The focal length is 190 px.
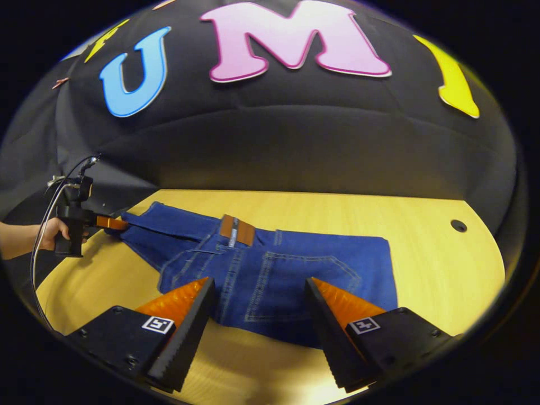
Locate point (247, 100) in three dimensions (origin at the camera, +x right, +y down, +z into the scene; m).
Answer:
(-0.042, -0.252, 0.331)

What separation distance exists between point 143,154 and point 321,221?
590mm

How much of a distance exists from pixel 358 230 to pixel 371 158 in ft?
0.642

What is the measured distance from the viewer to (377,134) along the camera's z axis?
32.5 cm

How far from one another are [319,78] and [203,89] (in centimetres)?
25.1

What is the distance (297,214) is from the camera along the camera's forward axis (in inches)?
17.48

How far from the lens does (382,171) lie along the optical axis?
1.281 ft

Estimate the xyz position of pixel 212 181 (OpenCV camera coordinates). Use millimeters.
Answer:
(-176, -75, 530)

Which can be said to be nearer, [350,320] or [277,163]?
[350,320]

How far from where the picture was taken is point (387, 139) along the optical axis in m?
0.325

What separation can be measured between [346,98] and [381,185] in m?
0.272

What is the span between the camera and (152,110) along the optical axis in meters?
0.356

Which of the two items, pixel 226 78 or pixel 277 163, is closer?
pixel 226 78

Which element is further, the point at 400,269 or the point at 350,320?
the point at 400,269

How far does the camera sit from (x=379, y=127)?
31.1 cm

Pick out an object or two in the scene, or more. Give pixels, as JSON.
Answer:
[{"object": "bench", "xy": [431, 270]}, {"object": "jeans", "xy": [274, 275]}, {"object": "waist", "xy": [237, 230]}]

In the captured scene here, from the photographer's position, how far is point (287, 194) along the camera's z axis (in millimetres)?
511

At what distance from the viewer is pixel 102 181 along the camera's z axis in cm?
47.0
